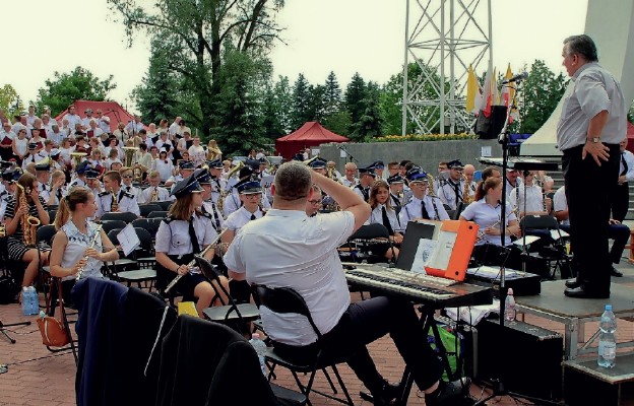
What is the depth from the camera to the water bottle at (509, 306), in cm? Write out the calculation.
Edges: (510, 288), (509, 321)
Physical size across the line of sight ≈ 28.7 cm
Size in the image = √((510 − 509)² + (321 − 288)²) = 33 px
Focal length ≈ 640 px
Depth = focal length × physical size / size in the image = 640 × 28.7 / 33 = 556.6 cm
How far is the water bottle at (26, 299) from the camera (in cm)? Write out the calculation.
Edges: (25, 286), (26, 315)
Physical size across the line of sight ≈ 37.2 cm
Size in the image = √((26 − 25)² + (315 − 286)²) = 29 px
Depth = focal length × physical size / size in the image = 640 × 37.2 / 29 = 821.0 cm
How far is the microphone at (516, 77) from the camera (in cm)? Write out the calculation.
Edges: (501, 82), (528, 75)
Physical size across the line of sight ≈ 22.7 cm
Size in the image = √((528 − 501)² + (82 − 75)²) = 28 px
Depth = focal length × physical size / size in the image = 640 × 22.7 / 28 = 518.9 cm
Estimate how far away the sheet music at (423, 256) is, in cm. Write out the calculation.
Edges: (428, 238), (417, 273)
Physical size across the line of sight ≈ 27.4 cm
Size in the image = √((428 − 417)² + (273 − 238)²) = 37 px
Depth = focal length × physical size / size in the image = 640 × 27.4 / 37 = 473.9 cm
